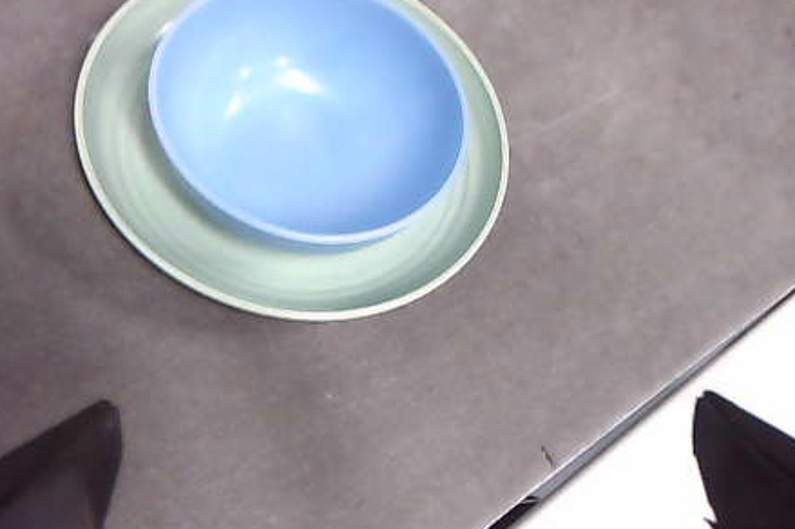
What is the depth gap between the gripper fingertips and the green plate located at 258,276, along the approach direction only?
Around 8.7 inches

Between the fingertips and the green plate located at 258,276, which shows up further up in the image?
The green plate located at 258,276

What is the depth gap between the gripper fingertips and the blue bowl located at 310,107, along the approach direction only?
Around 11.7 inches

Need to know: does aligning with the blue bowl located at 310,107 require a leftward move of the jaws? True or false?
True

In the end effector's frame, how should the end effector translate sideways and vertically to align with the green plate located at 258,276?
Left by 2.6 inches, down by 3.0 inches

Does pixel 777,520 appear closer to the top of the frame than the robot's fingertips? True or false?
False

